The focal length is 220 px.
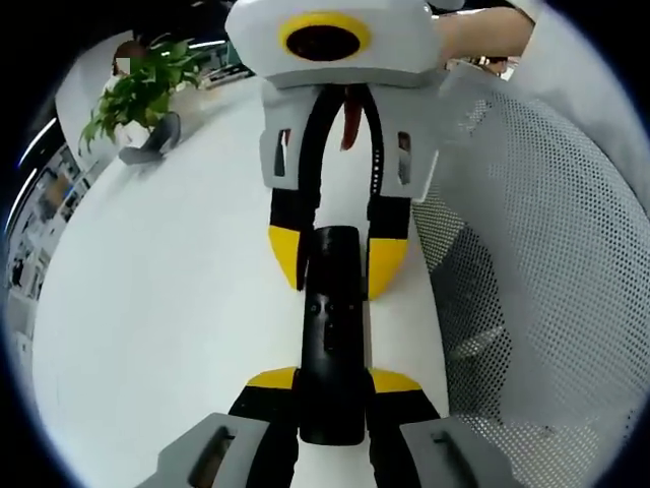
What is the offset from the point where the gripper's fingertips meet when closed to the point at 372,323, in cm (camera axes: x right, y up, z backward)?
(2.7, 0.9, -1.6)

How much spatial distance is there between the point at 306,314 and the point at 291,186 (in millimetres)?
78

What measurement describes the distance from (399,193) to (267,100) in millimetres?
83

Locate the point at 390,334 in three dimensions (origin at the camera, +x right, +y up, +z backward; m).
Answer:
(0.036, -0.049, -0.135)

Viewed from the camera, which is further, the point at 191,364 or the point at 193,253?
the point at 193,253

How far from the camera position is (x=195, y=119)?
14.55 inches

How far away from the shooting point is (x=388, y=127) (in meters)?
0.082

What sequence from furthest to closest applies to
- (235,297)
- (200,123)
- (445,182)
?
(200,123) → (445,182) → (235,297)

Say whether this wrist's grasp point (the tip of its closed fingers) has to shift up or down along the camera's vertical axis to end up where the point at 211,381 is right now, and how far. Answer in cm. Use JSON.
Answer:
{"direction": "down", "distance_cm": 3.4}

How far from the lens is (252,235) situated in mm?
183

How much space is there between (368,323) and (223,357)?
105mm

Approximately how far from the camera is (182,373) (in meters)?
0.117

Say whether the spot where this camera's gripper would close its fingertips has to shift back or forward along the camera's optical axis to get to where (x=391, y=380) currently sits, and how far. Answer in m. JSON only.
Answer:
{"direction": "back", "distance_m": 0.041}

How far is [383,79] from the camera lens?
0.205 feet

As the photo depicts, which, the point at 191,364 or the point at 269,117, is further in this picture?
the point at 191,364

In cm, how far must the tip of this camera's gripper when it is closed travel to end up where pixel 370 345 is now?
2.6

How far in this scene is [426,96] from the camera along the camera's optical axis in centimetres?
6.7

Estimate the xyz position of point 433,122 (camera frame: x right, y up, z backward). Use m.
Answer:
(0.043, 0.062, -0.073)

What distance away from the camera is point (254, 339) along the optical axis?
13.5 cm

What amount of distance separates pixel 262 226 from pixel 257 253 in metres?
0.031

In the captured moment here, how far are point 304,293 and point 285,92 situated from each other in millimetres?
129

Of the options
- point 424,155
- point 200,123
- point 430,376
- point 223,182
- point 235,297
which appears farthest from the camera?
point 200,123

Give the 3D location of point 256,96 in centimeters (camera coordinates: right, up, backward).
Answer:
(-25.3, 52.9, -49.7)

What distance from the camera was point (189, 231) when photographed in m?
0.191

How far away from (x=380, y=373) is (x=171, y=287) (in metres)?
0.189

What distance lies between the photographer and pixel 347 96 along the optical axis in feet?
0.297

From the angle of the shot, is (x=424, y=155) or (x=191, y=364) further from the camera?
(x=191, y=364)
